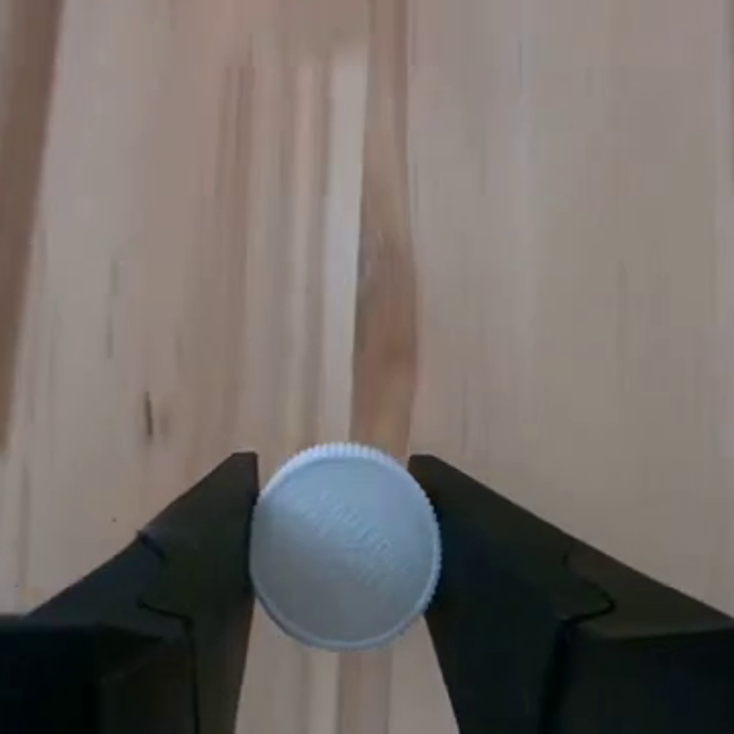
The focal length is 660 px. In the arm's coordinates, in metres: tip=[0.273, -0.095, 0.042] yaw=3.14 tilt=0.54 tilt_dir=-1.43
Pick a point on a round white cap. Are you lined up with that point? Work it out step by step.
Round white cap: pixel (341, 549)
Where the gripper would land: (344, 487)
Offset right in the image ≈ -0.001 m
Offset up in the image ≈ -0.009 m
Image right, in the arm's axes = (cos(yaw), sin(yaw)) = (cos(3.14), sin(3.14)) = (-1.000, 0.002)
Image up, in the arm's axes = (-sin(yaw), cos(yaw)) = (-0.002, -1.000)
Move = offset right · image right + offset up · image up = -0.001 · (-1.000, 0.002) + (-0.009) · (-0.002, -1.000) = (0.001, 0.009) m
New position = tip + move = (0.273, -0.095) + (0.001, 0.009) = (0.274, -0.086) m
Length of the move = √(0.001² + 0.009²) = 0.009 m
Lined up (within 0.02 m)? 0.009 < 0.02, so yes
